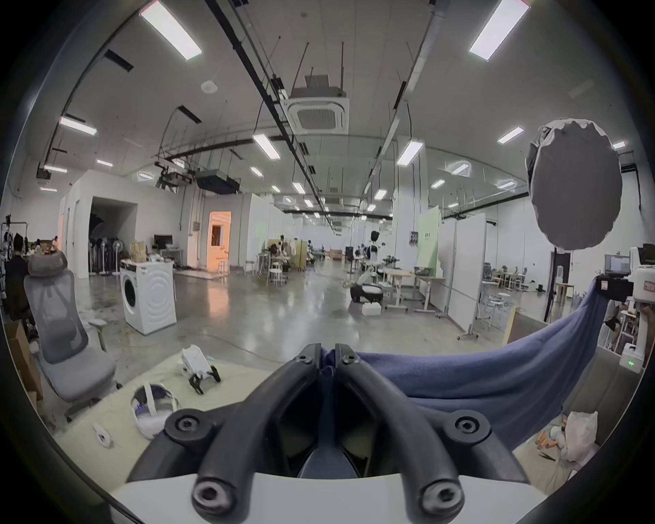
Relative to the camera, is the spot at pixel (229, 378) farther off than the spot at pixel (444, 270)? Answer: no
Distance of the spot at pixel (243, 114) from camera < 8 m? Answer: yes
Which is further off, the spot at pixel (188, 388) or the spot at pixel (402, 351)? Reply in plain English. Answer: Between the spot at pixel (188, 388) and the spot at pixel (402, 351), the more distant from the lens is the spot at pixel (402, 351).
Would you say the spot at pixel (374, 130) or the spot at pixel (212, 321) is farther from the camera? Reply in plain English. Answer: Comparing how far the spot at pixel (374, 130) and the spot at pixel (212, 321) are from the camera, the farther is the spot at pixel (374, 130).
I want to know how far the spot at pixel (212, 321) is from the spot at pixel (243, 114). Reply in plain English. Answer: A straight line from the spot at pixel (212, 321) to the spot at pixel (243, 114) would be 5.67 m long.
